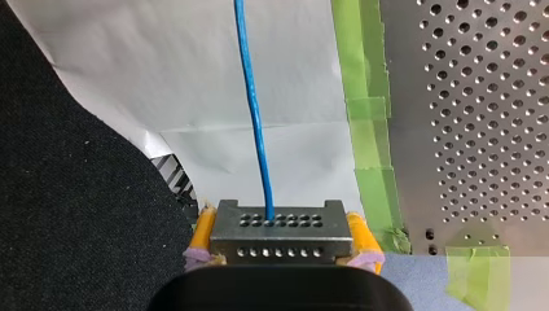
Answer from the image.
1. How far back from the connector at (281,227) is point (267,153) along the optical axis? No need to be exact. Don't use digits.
Thirty-seven centimetres.
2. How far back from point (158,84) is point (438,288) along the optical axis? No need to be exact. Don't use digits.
Eighteen centimetres.
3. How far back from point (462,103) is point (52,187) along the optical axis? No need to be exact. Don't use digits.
Nine centimetres.
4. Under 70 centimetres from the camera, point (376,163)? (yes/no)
Yes.
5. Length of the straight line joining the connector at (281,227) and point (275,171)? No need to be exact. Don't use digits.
Thirty-eight centimetres.
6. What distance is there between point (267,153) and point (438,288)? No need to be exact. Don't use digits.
Forty centimetres.
